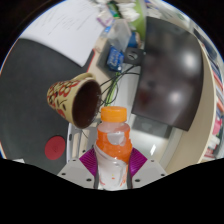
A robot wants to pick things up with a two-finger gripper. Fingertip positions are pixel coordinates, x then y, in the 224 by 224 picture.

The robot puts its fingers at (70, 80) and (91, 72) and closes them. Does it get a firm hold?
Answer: No

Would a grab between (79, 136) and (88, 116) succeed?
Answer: No

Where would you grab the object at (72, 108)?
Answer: [[54, 113], [83, 73]]

